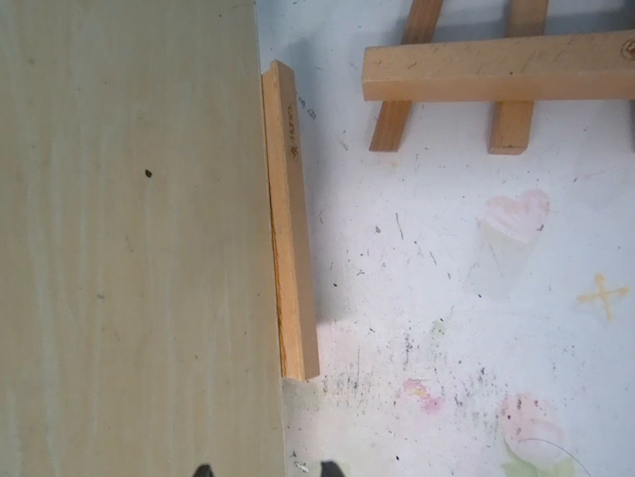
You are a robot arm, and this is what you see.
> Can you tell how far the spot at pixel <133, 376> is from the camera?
14.5 centimeters.
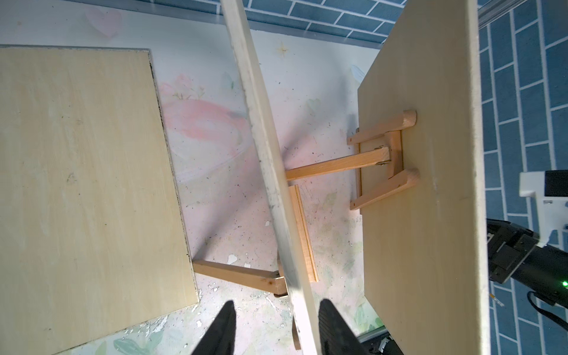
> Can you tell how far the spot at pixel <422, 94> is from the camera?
22.8 centimeters.
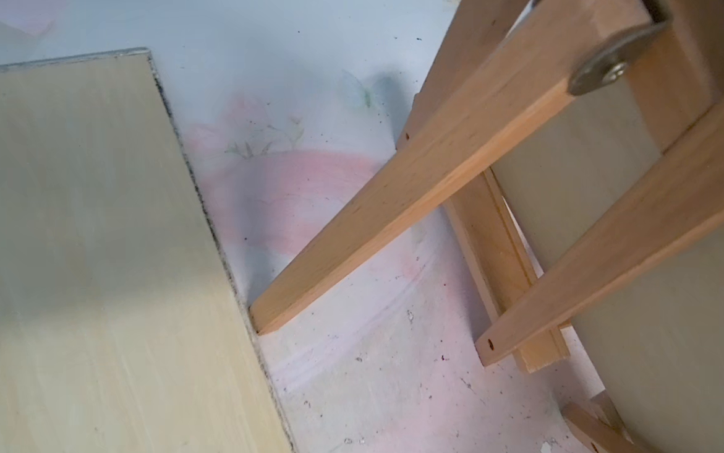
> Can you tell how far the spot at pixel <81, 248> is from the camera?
24.9 centimeters.
